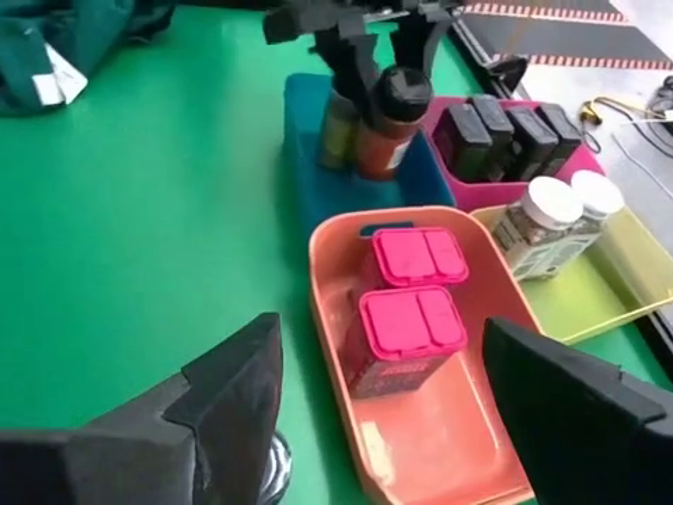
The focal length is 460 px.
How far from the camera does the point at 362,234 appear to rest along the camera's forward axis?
353 millimetres

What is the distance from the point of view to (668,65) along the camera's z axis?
312.7cm

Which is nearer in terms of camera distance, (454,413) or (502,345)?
(502,345)

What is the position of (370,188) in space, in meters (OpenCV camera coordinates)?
(0.036, -0.066, 0.475)

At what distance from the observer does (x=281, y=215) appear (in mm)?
429

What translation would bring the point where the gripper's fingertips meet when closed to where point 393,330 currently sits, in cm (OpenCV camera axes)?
(2.3, 2.9, 17.4)

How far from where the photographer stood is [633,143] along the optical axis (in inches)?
93.98

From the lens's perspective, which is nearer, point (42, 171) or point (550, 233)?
point (550, 233)

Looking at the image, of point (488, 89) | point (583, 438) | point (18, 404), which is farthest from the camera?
point (488, 89)

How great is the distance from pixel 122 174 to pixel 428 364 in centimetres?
31.6

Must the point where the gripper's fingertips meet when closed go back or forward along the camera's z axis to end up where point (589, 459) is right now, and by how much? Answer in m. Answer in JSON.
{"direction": "back", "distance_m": 0.044}

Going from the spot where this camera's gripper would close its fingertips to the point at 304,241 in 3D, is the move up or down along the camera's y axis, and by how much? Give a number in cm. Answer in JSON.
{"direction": "up", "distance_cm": 2.9}

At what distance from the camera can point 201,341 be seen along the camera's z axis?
34.5 cm

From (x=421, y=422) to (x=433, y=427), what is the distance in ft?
0.034

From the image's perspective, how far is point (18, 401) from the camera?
0.975 ft

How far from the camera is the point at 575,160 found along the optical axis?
0.484m

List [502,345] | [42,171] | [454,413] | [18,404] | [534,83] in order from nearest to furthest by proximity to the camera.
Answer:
1. [502,345]
2. [18,404]
3. [454,413]
4. [42,171]
5. [534,83]

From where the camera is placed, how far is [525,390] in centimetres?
8.3

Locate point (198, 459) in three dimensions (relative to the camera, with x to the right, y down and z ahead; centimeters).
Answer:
(-1.9, 2.8, 6.2)

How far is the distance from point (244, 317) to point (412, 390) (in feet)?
0.470

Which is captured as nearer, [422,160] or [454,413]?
[454,413]

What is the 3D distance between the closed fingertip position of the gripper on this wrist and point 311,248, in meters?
0.209

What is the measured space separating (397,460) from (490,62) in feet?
1.843

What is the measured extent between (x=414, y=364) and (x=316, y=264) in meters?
0.101

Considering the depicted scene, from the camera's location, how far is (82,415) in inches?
11.82

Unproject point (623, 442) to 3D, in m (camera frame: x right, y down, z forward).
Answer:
(0.037, 0.025, 0.058)

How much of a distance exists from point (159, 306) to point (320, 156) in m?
0.218
